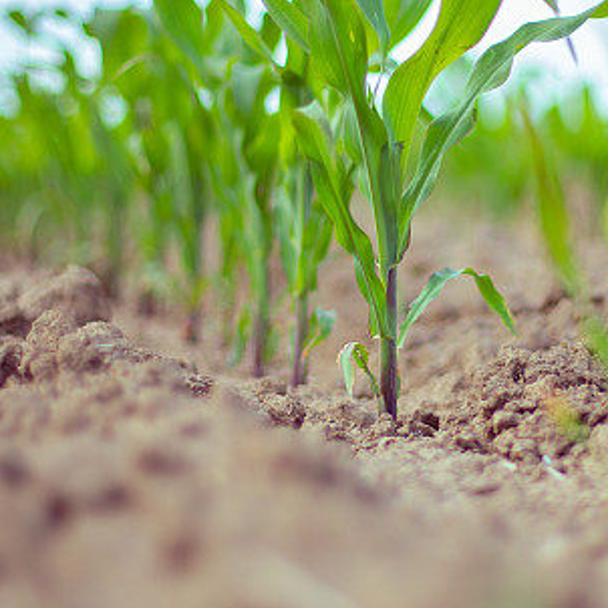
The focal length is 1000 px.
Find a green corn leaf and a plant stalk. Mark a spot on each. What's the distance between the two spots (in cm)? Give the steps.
Green corn leaf: at (500, 73), depth ≈ 50.0 cm
Plant stalk: at (389, 347), depth ≈ 54.9 cm
Difference in the image plane ≈ 15.1 cm
Depth difference = 54.9 - 50.0 = 4.9 cm
Straight-line distance = √(difference in the image plane² + depth difference²) = √(15.1² + 4.9²) = 15.9 cm
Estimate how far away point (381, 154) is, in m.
0.504
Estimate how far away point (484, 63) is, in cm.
50.1
